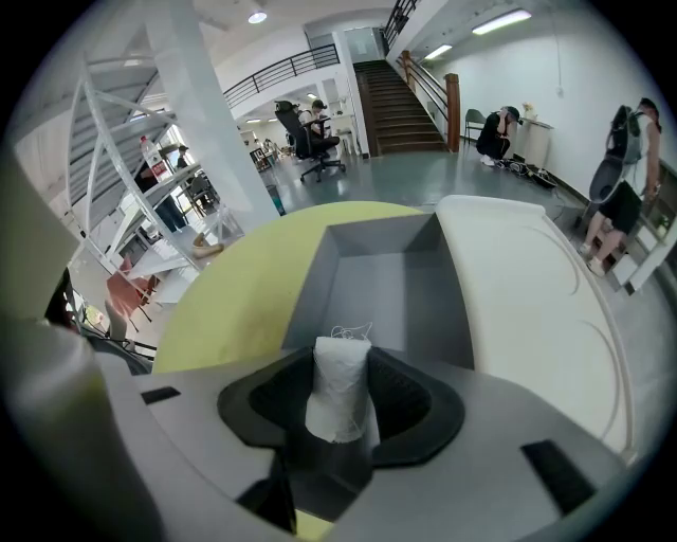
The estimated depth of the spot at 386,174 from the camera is 167 centimeters.
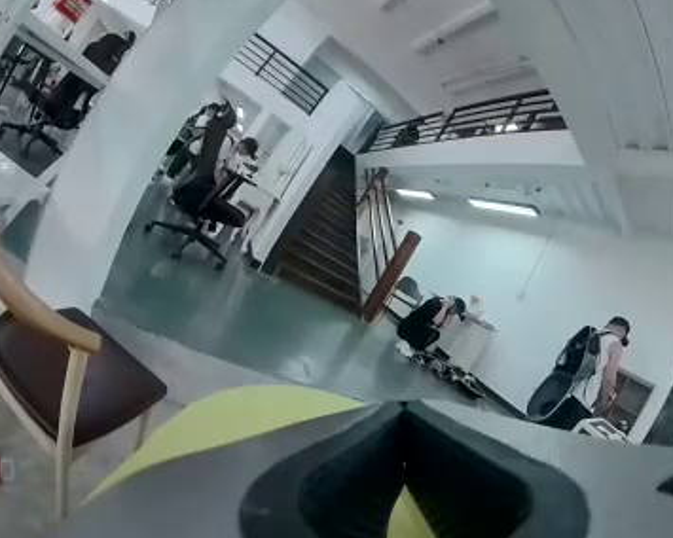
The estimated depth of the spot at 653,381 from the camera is 160 centimeters.
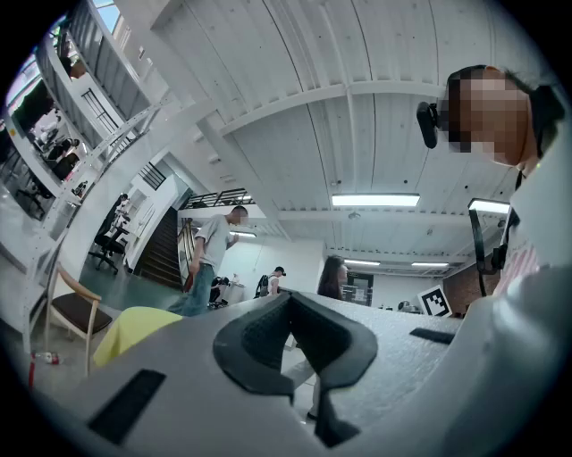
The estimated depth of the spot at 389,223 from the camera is 248 centimeters.
